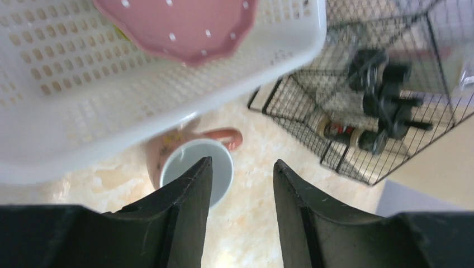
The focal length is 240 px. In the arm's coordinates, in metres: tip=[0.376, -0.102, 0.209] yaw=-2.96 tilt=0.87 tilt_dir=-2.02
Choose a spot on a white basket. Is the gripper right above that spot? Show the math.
White basket: at (93, 96)
Where the gripper would land: (178, 135)
Error right in the image ≈ -0.062 m
Error up in the image ≈ 0.037 m
Image right, in the arm's axes = (cos(yaw), sin(yaw)) = (cos(-2.96), sin(-2.96)) = (-0.984, -0.181)
Image up, in the arm's axes = (-sin(yaw), cos(yaw)) = (0.181, -0.984)
Move = error right × image right + error up × image up = -0.062 × (-0.984, -0.181) + 0.037 × (0.181, -0.984) = (0.068, -0.025) m
New position = tip + move = (0.376, -0.102) + (0.068, -0.025) = (0.444, -0.127) m
Distance to move = √(0.068² + (-0.025)²) = 0.072 m
Lined up (within 0.02 m)? 0.072 ≥ 0.02, so no
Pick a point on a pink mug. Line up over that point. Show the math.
Pink mug: at (175, 149)
Where the gripper would land: (178, 135)
Error right in the image ≈ -0.007 m
Error up in the image ≈ -0.010 m
Image right, in the arm's axes = (cos(yaw), sin(yaw)) = (cos(-2.96), sin(-2.96)) = (-0.984, -0.181)
Image up, in the arm's axes = (-sin(yaw), cos(yaw)) = (0.181, -0.984)
Move = error right × image right + error up × image up = -0.007 × (-0.984, -0.181) + (-0.010) × (0.181, -0.984) = (0.005, 0.011) m
New position = tip + move = (0.376, -0.102) + (0.005, 0.011) = (0.381, -0.091) m
Distance to move = √(0.005² + 0.011²) = 0.012 m
Lined up to begin with (within 0.02 m)? 0.012 < 0.02, so yes
